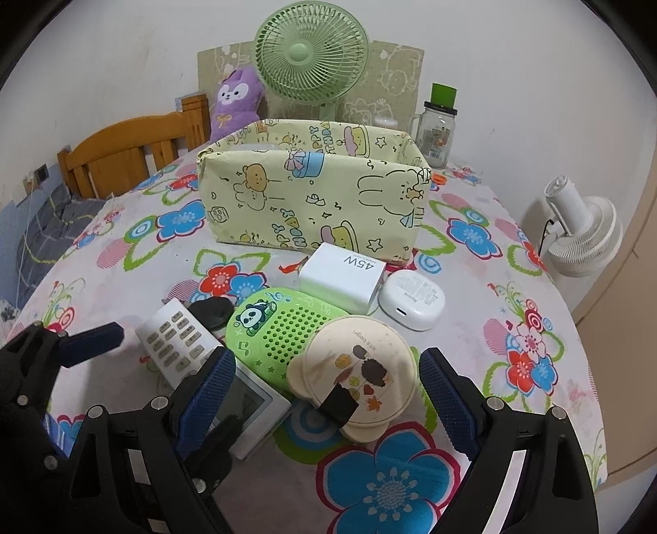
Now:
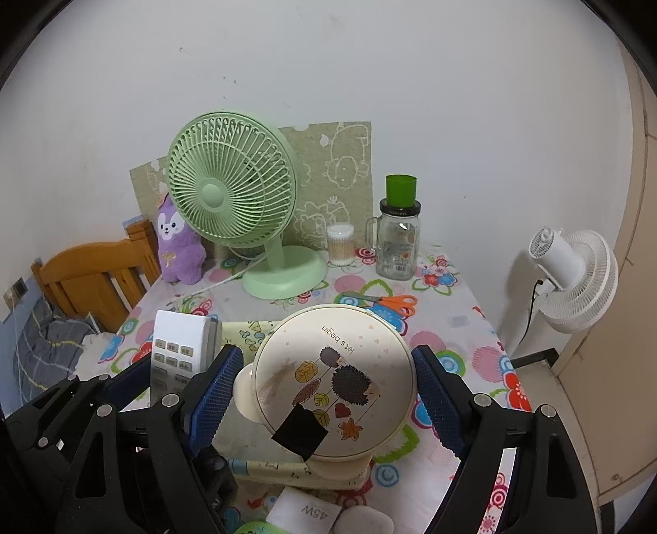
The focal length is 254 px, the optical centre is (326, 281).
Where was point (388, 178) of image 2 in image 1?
[434, 84]
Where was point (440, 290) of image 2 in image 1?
[467, 181]
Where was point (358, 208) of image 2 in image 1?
[402, 113]
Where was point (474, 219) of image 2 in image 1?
[499, 152]
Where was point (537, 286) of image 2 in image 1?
[548, 224]
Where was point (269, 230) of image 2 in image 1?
[335, 89]
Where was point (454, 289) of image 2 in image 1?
[479, 185]
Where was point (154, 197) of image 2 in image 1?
[216, 76]
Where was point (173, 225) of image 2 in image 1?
[236, 93]
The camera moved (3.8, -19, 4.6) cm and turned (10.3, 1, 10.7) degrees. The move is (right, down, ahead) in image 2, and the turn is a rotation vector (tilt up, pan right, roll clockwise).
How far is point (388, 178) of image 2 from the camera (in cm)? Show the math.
Same point in image 1: (434, 84)
Lens distortion: too large to triangulate
Estimated depth ~ 38.8 cm
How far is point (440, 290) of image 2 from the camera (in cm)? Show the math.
Same point in image 1: (467, 181)
Lens distortion: too large to triangulate
Estimated depth ~ 43.1 cm
